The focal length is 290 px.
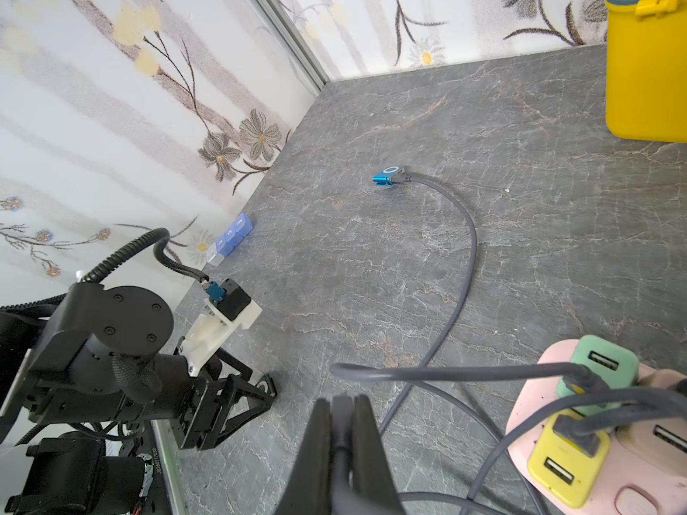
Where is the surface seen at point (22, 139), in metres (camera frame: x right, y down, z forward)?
(-0.528, -0.181, 0.469)

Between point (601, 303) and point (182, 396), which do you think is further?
point (182, 396)

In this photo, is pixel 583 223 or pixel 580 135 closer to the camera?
pixel 583 223

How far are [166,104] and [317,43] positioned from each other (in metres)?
0.348

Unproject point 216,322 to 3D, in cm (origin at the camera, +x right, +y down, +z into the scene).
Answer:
(-13.2, 6.3, 30.6)

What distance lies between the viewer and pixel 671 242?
229 mm

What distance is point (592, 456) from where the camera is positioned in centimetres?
14.9

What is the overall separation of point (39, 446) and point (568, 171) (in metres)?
0.662

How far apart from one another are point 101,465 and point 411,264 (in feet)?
1.582

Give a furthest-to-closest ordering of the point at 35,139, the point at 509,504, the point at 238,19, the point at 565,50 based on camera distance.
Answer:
the point at 238,19, the point at 35,139, the point at 565,50, the point at 509,504

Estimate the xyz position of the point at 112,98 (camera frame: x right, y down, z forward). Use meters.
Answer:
(-0.424, -0.271, 0.525)

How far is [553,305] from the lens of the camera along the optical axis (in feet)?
0.837

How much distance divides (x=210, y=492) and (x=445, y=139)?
1.743 feet

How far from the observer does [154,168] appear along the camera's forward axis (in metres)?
0.599

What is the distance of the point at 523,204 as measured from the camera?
30.8 cm

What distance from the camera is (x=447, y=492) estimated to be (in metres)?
0.242

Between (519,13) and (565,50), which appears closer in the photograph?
(565,50)

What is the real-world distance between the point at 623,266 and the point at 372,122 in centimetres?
41.1

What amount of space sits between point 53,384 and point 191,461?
27.2cm

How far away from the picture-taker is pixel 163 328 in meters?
0.235

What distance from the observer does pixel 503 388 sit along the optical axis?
0.819 ft

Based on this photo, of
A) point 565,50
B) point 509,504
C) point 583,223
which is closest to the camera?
point 509,504

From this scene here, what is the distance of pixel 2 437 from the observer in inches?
8.07
